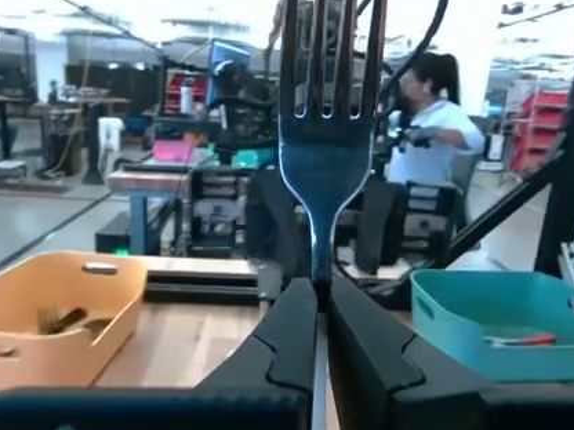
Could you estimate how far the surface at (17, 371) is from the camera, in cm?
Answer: 37.2 cm.
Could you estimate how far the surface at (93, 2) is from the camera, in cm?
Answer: 486.1 cm.
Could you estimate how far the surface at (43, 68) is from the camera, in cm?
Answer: 505.4 cm.
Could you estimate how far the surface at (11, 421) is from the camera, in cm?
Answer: 3.3 cm.
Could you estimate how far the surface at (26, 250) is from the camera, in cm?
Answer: 303.5 cm.
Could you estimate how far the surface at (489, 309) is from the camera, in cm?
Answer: 58.8 cm.
